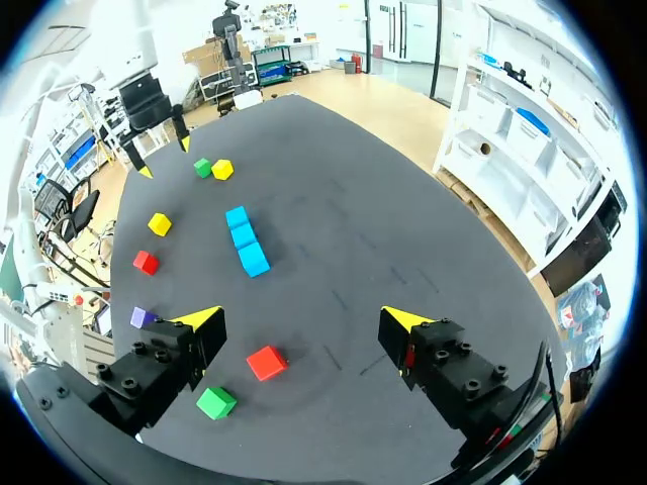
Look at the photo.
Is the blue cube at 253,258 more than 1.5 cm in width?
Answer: Yes.
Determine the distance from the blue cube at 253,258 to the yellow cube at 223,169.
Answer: 23.1 cm.
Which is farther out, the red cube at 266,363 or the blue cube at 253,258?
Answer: The blue cube.
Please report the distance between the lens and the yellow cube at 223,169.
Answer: 39.4 cm.
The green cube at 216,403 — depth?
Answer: 16.0 cm.
